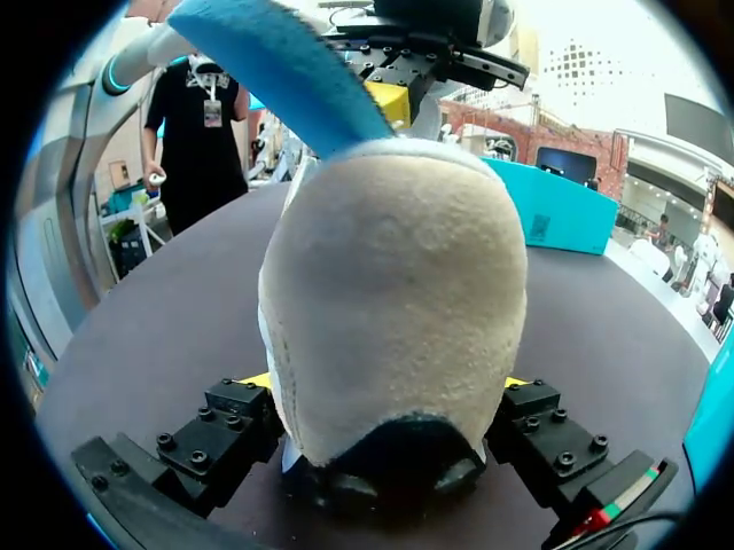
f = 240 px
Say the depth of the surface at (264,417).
0.2 feet
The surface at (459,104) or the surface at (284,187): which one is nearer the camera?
the surface at (284,187)
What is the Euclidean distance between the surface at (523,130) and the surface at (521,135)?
0.6 feet
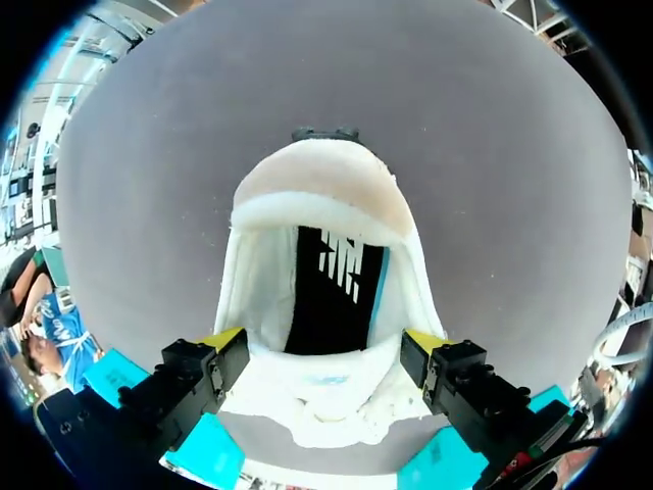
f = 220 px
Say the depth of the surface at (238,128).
0.5 feet
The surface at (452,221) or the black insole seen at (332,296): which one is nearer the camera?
the black insole seen at (332,296)
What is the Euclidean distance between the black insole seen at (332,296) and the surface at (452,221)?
0.4 feet
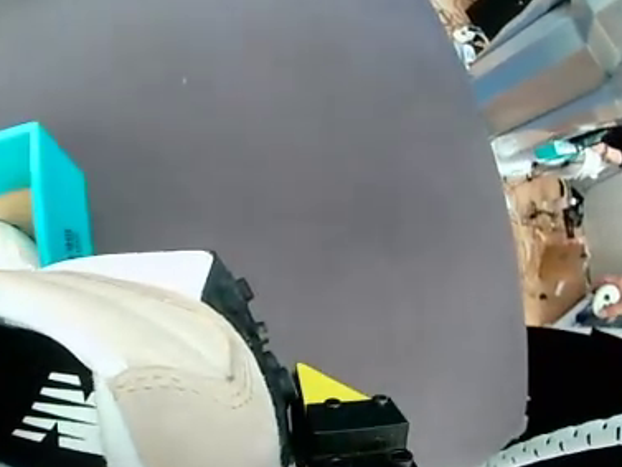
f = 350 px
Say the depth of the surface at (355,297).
1.4 feet
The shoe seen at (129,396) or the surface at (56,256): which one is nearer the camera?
the shoe seen at (129,396)
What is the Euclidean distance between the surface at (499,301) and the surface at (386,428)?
1.8 feet
